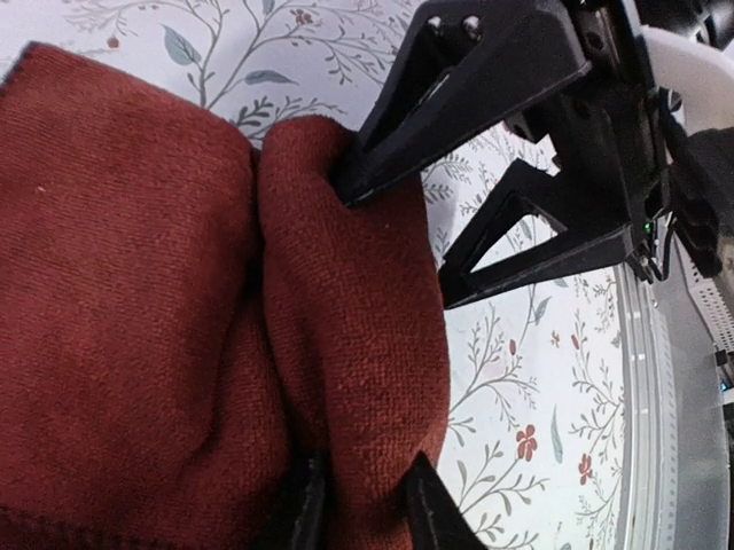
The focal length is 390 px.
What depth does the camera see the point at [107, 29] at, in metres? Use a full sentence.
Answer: From the viewpoint of this photo, the point at [107, 29] is 0.125 m away.
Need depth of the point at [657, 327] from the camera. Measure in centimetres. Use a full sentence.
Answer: The point at [657, 327] appears at a camera distance of 32.9 cm.
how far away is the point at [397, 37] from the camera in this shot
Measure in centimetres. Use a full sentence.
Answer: From the viewpoint of this photo, the point at [397, 37] is 25.1 cm away.
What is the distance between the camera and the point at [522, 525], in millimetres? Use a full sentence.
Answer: The distance from the camera to the point at [522, 525] is 142 mm.
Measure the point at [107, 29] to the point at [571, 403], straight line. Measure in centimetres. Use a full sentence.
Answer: A string stretched from the point at [107, 29] to the point at [571, 403] would measure 30.5 cm.
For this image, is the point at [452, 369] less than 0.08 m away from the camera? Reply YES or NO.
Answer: NO
